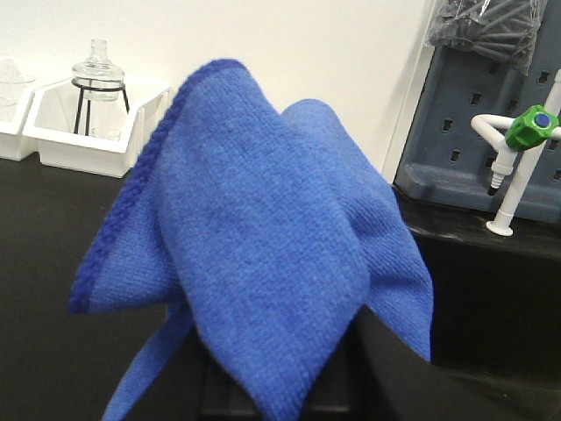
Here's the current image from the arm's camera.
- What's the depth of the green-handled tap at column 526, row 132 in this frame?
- 19.6 in.
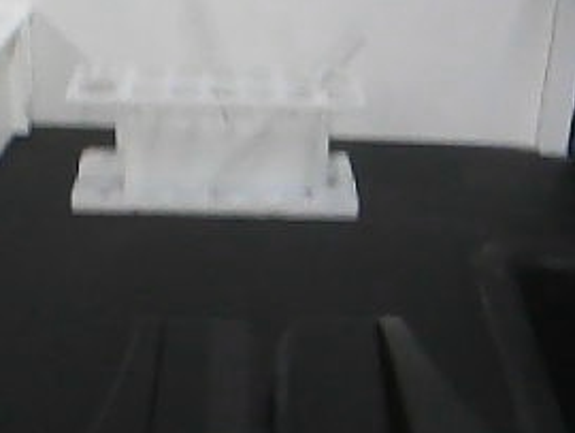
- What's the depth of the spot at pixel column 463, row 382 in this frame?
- 24.6 in.
